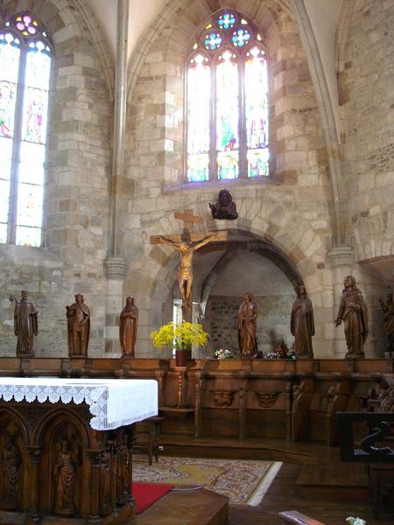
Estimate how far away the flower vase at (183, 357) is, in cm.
1008.6
